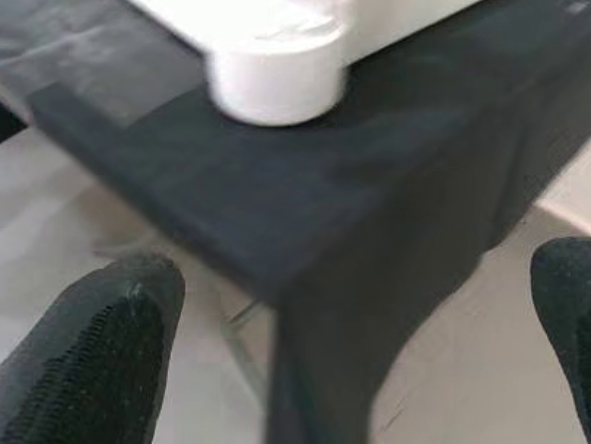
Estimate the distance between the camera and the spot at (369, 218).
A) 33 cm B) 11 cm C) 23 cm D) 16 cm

C) 23 cm

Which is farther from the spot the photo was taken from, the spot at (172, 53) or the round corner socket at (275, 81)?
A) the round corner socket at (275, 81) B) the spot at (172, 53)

B) the spot at (172, 53)

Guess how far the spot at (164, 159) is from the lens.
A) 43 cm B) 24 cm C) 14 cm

B) 24 cm

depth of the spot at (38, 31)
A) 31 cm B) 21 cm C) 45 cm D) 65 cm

A) 31 cm

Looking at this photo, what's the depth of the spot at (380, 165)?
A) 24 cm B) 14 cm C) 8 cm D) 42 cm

A) 24 cm

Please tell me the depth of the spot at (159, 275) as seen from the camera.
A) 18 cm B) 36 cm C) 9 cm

C) 9 cm

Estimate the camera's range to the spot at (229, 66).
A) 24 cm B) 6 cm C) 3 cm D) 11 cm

A) 24 cm

